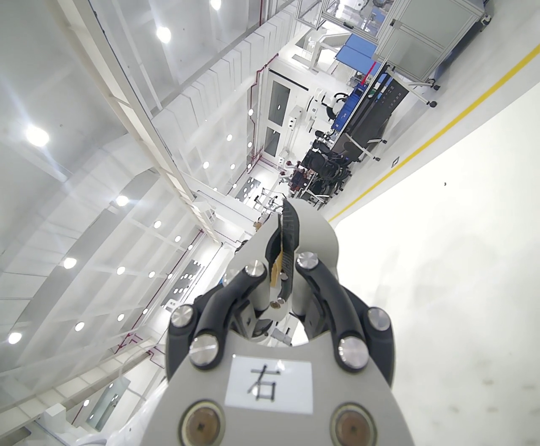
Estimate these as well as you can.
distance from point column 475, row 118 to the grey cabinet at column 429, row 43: 4.0ft
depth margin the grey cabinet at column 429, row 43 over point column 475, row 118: 2.0ft
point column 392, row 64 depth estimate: 7.1ft
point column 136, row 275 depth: 15.3ft
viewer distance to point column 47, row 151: 7.5ft
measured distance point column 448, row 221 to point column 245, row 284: 0.9ft
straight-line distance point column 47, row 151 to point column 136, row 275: 10.9ft
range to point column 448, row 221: 0.8ft
